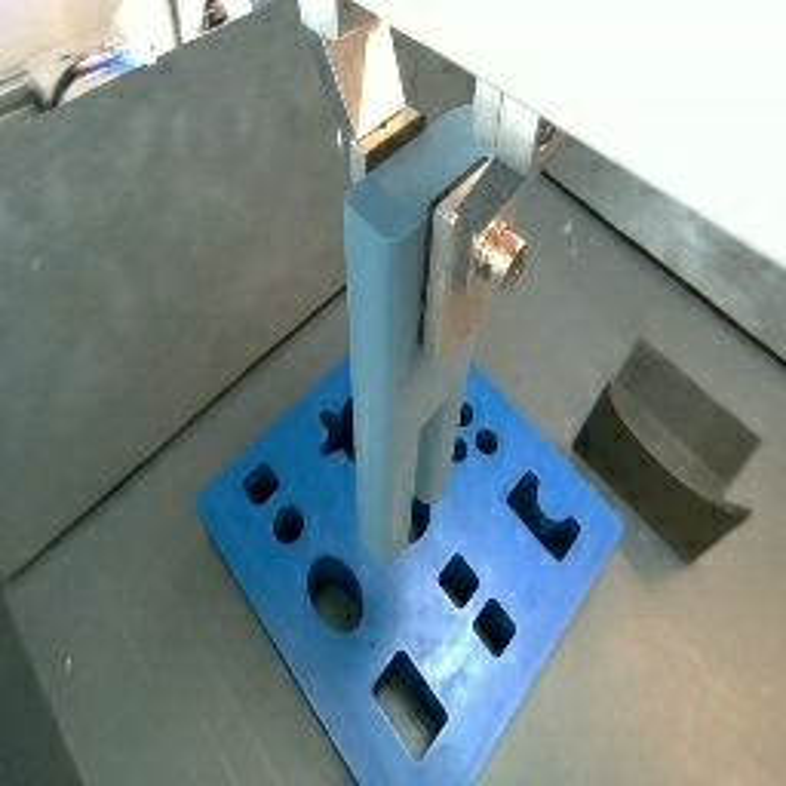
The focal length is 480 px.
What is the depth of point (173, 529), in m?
0.390
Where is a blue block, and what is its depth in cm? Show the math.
Pixel: (452, 634)
Opposite edges: (292, 673), (548, 444)
Size in the image = √((548 - 292)² + (673 - 444)²) = 343 px
True size ≈ 23.0 cm
Distance from the camera = focal length · true size / size in the image = 480 · 23.0 / 343 = 32.2 cm
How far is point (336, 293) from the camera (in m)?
0.508
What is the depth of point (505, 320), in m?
0.505
